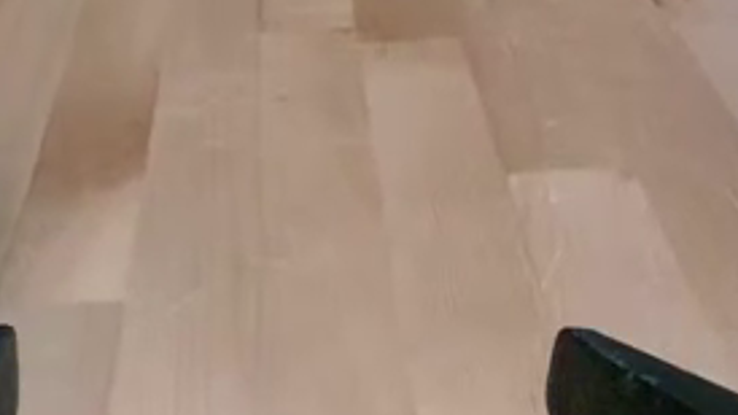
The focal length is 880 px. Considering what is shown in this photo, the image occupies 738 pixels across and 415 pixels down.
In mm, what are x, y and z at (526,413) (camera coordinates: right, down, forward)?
(44, 60, 266)

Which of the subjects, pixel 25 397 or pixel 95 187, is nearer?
pixel 25 397

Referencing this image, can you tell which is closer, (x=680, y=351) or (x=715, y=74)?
(x=680, y=351)

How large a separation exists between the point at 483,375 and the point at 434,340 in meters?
0.019

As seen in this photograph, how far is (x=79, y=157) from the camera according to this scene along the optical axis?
351mm

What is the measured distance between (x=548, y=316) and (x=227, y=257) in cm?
11.0

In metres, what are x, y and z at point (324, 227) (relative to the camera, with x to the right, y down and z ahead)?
(-0.017, 0.007, 0.323)

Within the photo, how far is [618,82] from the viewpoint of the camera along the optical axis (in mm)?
393

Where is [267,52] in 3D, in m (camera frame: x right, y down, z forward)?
(-0.049, -0.073, 0.411)

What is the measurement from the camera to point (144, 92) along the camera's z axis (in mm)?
387

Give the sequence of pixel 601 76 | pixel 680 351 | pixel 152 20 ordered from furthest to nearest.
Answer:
pixel 152 20 > pixel 601 76 > pixel 680 351

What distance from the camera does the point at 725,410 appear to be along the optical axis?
88mm

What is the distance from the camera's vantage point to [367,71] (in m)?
0.399

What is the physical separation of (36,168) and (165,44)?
0.102 metres

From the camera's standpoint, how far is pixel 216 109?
37.8 centimetres

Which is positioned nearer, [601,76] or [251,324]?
[251,324]

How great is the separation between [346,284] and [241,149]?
0.086 metres

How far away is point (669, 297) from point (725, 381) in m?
0.034

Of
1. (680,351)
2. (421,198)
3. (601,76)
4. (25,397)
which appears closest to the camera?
(25,397)

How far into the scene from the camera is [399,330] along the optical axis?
28.8 cm

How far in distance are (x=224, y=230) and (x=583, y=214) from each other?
0.423 feet

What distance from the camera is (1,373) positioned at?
92 mm

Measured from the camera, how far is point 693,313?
296 mm
